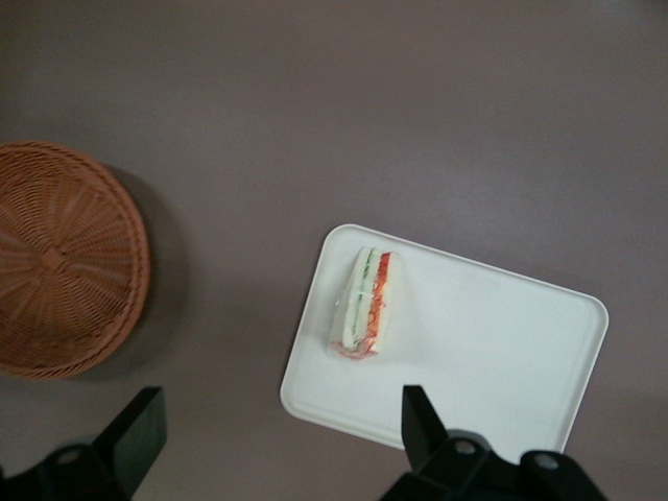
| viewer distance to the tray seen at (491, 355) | 53.1 cm |
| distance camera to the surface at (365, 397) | 54.2 cm |
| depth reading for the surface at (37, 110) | 53.8 cm |
